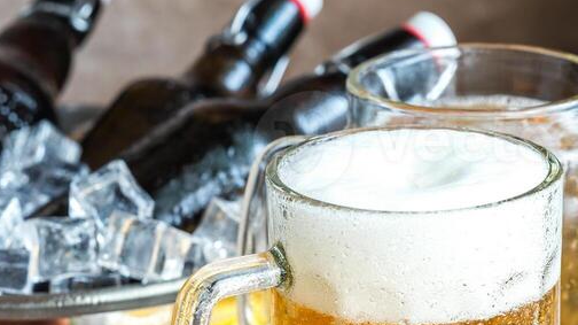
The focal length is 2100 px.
the point at (372, 196) or the dark beer bottle near (252, 125) farther away	the dark beer bottle near (252, 125)
the point at (435, 91) depth value	73.2 cm
spatial distance the point at (372, 196) to the dark beer bottle near (252, 125)	26.5 cm
the point at (312, 280) camera distance	60.6 cm
the point at (395, 169) distance from lens	62.2 cm
measured distance the point at (435, 91) to the point at (312, 280)	14.8 cm
